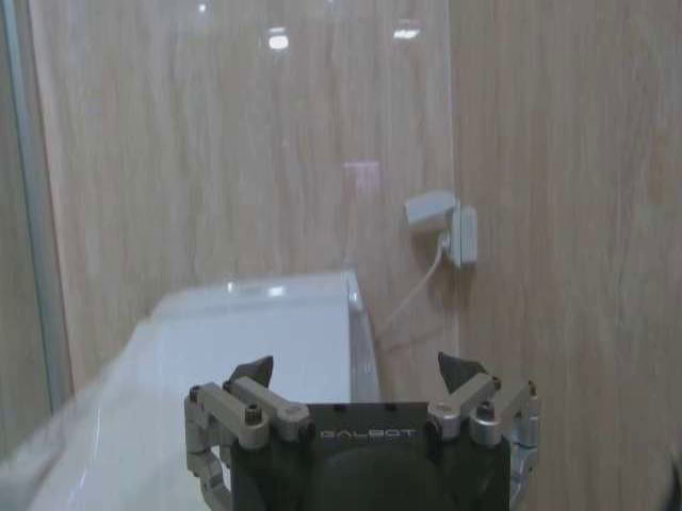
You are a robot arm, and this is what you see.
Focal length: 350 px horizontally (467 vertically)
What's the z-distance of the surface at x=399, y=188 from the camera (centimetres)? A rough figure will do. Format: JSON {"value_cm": 82}
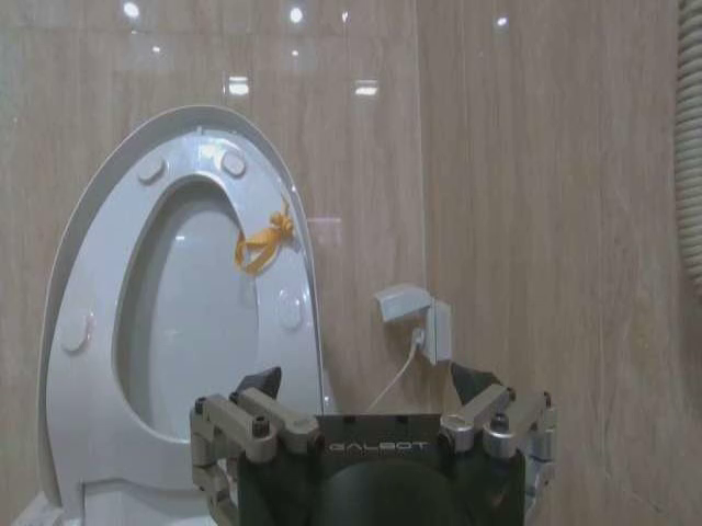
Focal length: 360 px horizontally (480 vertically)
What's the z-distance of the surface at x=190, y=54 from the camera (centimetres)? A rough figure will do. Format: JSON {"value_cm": 81}
